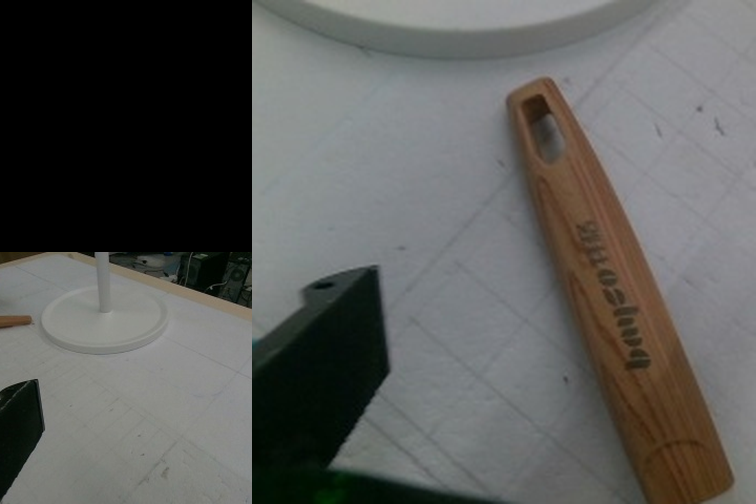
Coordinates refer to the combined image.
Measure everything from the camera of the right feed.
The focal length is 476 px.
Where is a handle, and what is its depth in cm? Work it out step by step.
Position in the image: (606, 297)
Opposite edges: (574, 320), (658, 287)
Size in pixels = √((658 − 574)² + (320 − 287)²) = 90 px
True size ≈ 2.2 cm
Distance = focal length × true size / size in pixels = 476 × 2.2 / 90 = 11.6 cm
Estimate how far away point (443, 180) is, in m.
0.140
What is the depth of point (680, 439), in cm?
10.6
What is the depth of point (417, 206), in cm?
13.7
